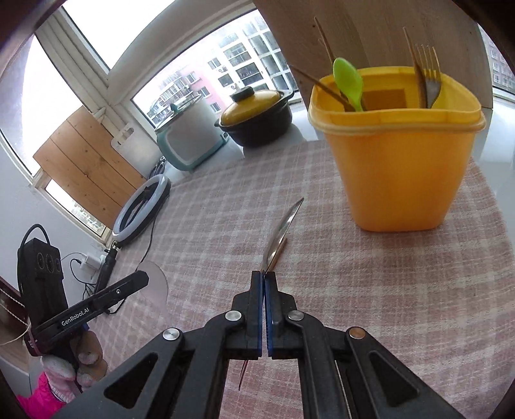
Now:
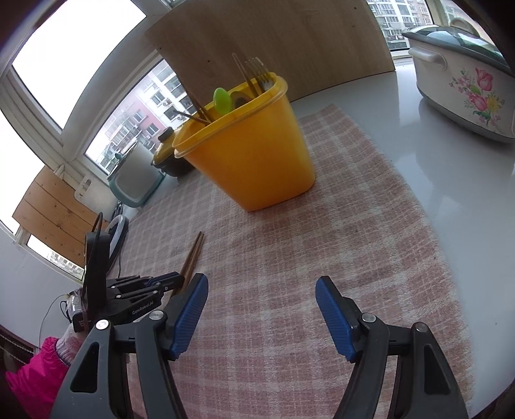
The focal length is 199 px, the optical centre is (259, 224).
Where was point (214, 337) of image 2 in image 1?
[290, 385]
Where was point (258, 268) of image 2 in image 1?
[371, 313]
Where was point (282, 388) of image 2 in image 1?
out of view
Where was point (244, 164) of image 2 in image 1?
[413, 181]
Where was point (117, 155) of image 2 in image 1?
[172, 106]
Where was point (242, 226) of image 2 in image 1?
[353, 247]
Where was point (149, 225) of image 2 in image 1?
[200, 198]
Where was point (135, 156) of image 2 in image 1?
[195, 111]
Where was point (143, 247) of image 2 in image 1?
[188, 225]
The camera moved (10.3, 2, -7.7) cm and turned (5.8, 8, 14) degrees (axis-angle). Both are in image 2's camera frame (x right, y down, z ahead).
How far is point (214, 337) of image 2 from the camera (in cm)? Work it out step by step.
Match in image 1: (290, 385)
Lens distortion: too large to triangulate
Depth by eye ≈ 20.7 cm
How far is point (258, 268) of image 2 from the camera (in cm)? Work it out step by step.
Match in image 1: (371, 313)
Lens distortion: too large to triangulate
Depth by eye ≈ 23.2 cm
